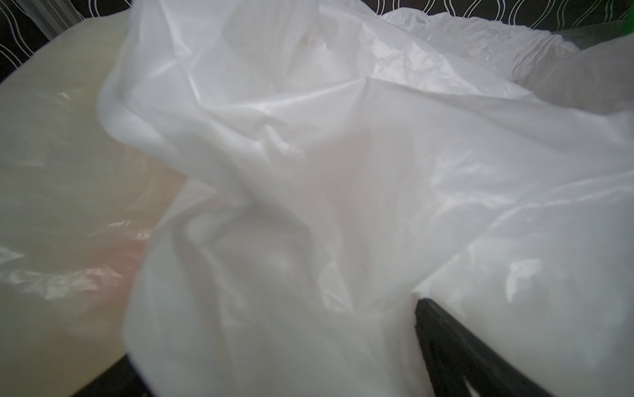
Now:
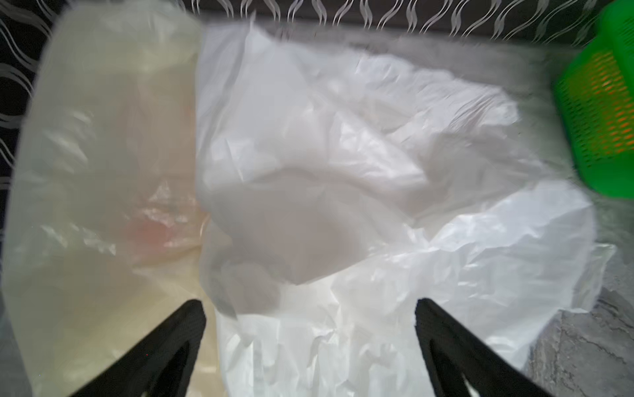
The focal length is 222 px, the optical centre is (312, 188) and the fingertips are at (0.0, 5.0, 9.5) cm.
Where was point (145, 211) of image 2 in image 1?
[114, 224]
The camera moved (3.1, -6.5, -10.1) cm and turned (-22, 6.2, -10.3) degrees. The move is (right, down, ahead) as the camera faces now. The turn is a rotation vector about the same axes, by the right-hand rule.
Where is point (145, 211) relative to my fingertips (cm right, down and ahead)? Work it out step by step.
Match in image 1: (114, 224)
Lens distortion: small
With the camera's turn undone = (114, 224) rotated by (22, -6.2, 10.3) degrees = (59, 92)
Shift in y = 92 - 211 = -119 px
Pixels from centre = 92 - 188 = -96 px
Depth = (focal length · move down - pixels from centre · move ahead) / shift = (222 · (-6.5) - (-96) · (-10.1)) / (-119) = (-1443 - 969.6) / (-119) = -2412.6 / (-119) = 20.3 cm
Right of the camera = (x - centre x) · depth / focal length = (145 - 312) · 20.3 / 222 = -15.3 cm
Down from the camera = (y - centre y) · depth / focal length = (211 - 188) · 20.3 / 222 = 2.1 cm
From the fingertips = (right, down, depth) - fingertips = (-15.3, 2.1, 20.3) - (0.0, 5.0, 9.5) = (-15.3, -2.9, 10.8) cm
Would the fingertips close on that exact spot? no
